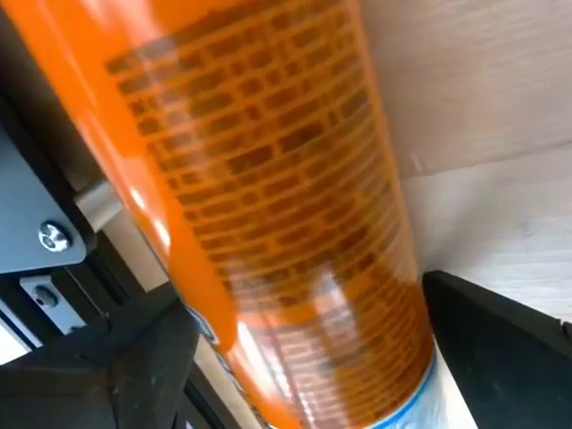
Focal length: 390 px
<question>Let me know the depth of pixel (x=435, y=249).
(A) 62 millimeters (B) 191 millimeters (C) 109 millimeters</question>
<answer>(C)</answer>
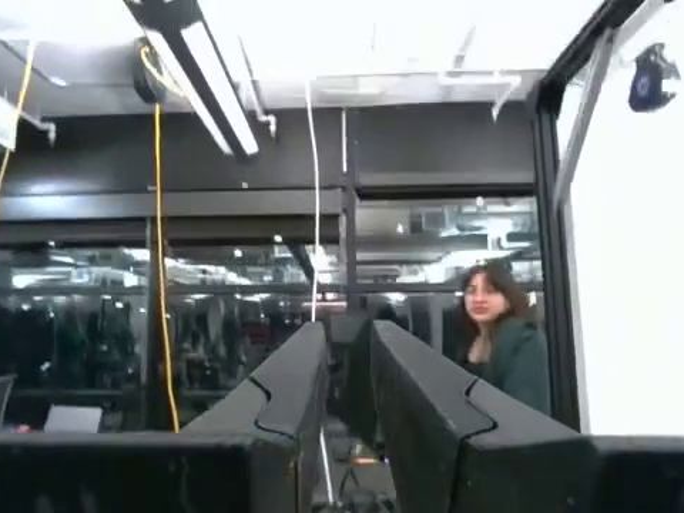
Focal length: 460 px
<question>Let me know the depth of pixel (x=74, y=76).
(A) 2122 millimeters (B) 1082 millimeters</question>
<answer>(A)</answer>
